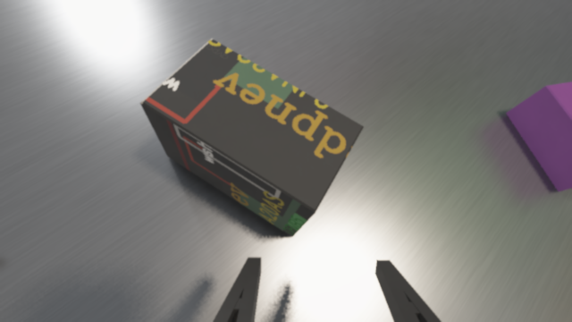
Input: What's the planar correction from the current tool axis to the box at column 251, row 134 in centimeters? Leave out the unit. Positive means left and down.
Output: (2.5, -3.5)
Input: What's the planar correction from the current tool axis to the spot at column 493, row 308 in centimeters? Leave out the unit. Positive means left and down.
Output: (-10.1, 6.3)
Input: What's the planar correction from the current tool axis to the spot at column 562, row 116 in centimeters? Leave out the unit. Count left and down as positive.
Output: (-16.5, -3.1)
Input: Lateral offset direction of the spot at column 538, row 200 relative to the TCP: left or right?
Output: right
